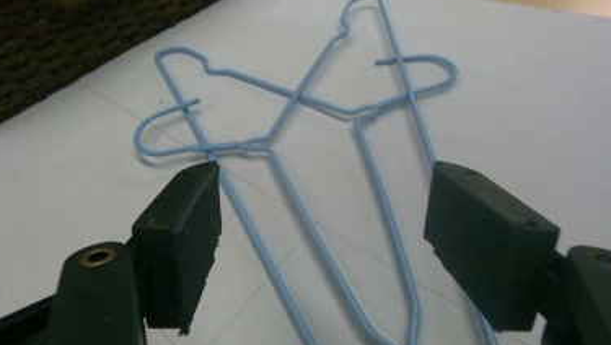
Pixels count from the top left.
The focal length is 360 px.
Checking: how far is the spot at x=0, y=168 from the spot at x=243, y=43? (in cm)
They're about 22.7 centimeters apart.
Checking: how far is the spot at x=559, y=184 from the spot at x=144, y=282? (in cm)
They're about 21.6 centimeters apart.
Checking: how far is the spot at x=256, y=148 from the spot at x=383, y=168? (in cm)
They're about 8.4 centimeters apart.
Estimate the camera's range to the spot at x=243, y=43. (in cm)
Looks like 34.2 centimeters.
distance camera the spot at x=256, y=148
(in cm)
About 23.8 centimeters from the camera.
